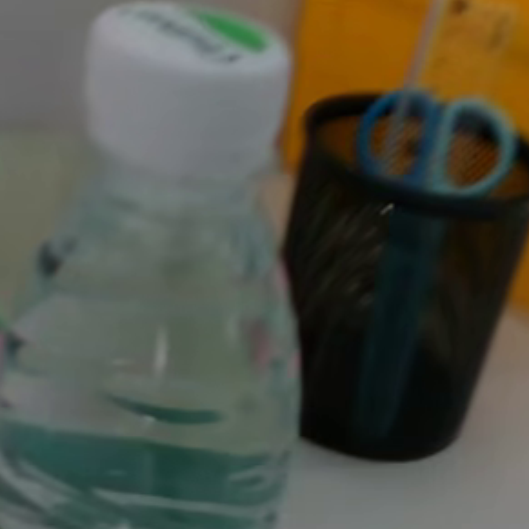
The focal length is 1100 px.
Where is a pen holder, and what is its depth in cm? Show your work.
Location: (393, 359)
Edges: (284, 251), (498, 316)
Apparent size = sqrt((498 - 284)^2 + (316 - 251)^2) = 224 px
Real size: about 7.5 cm
Depth = focal length * real size / apparent size = 1100 * 7.5 / 224 = 36.8 cm
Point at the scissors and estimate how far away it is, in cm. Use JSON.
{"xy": [408, 268], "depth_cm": 34.7}
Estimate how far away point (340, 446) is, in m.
0.39
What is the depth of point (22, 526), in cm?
20.7
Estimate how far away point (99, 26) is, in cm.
17.5
